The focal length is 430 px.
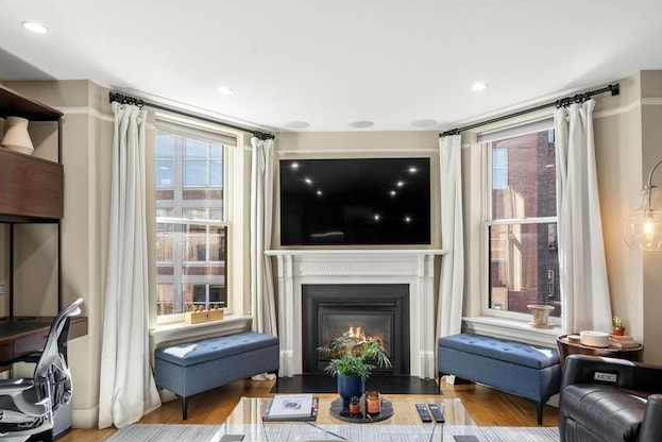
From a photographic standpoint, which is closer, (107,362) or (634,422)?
(634,422)

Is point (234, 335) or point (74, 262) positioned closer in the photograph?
point (74, 262)

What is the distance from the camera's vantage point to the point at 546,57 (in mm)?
2826

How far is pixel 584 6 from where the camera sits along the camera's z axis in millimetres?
2199

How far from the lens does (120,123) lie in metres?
3.36

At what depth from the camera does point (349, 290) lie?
442cm

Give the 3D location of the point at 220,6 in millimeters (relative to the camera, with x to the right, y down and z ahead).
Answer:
(-562, -1089, 2180)

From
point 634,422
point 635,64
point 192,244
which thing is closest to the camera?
point 634,422

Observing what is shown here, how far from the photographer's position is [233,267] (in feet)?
14.5

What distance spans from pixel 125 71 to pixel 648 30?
131 inches

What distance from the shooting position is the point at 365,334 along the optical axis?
449cm

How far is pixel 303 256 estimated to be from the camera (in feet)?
14.5

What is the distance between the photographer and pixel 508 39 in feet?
8.41

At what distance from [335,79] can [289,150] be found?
154 centimetres

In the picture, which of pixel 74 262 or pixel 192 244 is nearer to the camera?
pixel 74 262

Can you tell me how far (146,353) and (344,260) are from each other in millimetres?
1998

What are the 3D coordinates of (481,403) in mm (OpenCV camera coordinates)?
(1292, 1561, 3663)

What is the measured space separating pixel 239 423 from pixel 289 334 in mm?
1905

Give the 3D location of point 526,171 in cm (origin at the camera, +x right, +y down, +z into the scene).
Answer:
(184, -47, 403)

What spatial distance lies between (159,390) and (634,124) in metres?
4.23

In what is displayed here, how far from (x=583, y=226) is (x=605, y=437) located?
5.56ft

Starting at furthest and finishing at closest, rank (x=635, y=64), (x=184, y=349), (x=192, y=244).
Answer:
(x=192, y=244), (x=184, y=349), (x=635, y=64)

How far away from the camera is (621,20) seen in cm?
235
